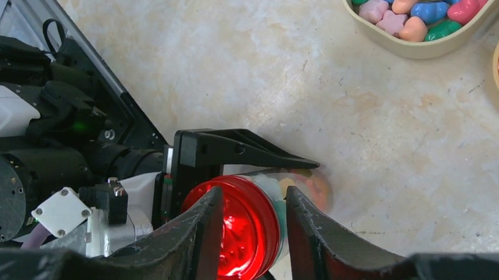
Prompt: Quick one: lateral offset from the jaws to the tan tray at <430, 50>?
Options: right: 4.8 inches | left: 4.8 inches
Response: right: 4.8 inches

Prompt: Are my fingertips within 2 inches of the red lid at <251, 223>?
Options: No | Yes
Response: Yes

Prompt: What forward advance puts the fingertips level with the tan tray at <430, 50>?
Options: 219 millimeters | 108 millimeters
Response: 108 millimeters

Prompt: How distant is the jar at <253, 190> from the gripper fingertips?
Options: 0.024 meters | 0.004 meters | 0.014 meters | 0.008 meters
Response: 0.024 meters

